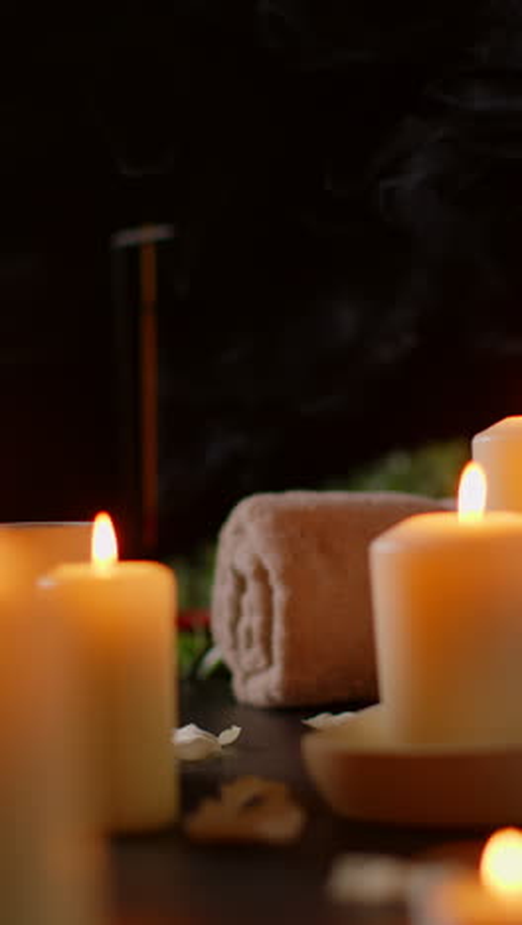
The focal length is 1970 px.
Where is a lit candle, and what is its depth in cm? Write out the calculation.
Pixel: (123, 676)
Endpoints: (99, 514), (143, 827)
Span in the image = √((143 - 99)² + (827 - 514)²) = 316 px
Real span ≈ 11.6 cm
Depth = focal length × real span / span in the image = 1970 × 11.6 / 316 = 72.3 cm
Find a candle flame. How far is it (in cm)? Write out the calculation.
Pixel: (473, 493)
Endpoints: (469, 518), (475, 463)
Span in the image = √((475 - 469)² + (518 - 463)²) = 55 px
Real span ≈ 2.2 cm
Depth = focal length × real span / span in the image = 1970 × 2.2 / 55 = 78.8 cm
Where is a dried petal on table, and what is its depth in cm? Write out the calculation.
Pixel: (248, 815)
Endpoints: (186, 819), (301, 809)
Span in the image = √((301 - 186)² + (819 - 809)²) = 115 px
Real span ≈ 4.2 cm
Depth = focal length × real span / span in the image = 1970 × 4.2 / 115 = 71.9 cm
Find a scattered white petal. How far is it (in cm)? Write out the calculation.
Pixel: (200, 742)
Endpoints: (174, 746), (238, 736)
Span in the image = √((238 - 174)² + (746 - 736)²) = 65 px
Real span ≈ 2.8 cm
Depth = focal length × real span / span in the image = 1970 × 2.8 / 65 = 84.9 cm
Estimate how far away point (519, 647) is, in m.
0.744
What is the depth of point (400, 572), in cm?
73.7
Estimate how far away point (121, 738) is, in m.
0.721
